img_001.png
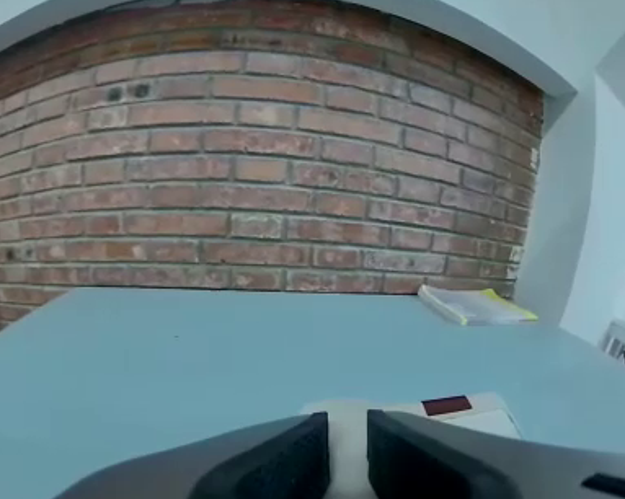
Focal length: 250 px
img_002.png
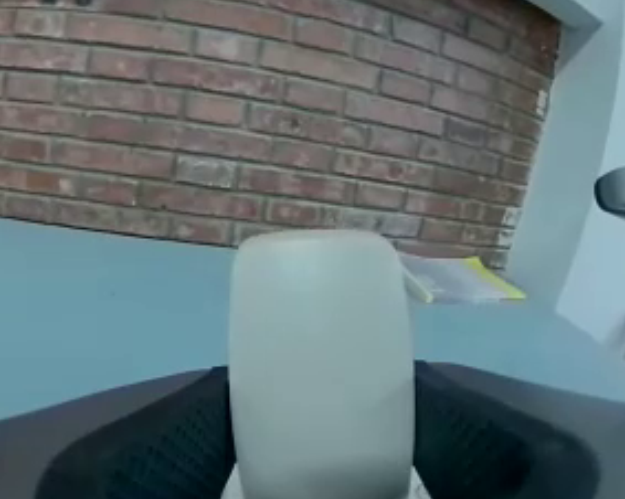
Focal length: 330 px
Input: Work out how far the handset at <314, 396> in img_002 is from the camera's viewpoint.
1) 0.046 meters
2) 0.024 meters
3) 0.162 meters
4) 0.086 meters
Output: 4
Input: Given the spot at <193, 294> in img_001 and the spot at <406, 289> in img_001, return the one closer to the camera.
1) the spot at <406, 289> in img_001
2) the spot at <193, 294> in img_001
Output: 2
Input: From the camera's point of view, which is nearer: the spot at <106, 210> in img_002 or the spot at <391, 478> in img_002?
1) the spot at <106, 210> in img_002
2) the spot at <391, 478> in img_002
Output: 2
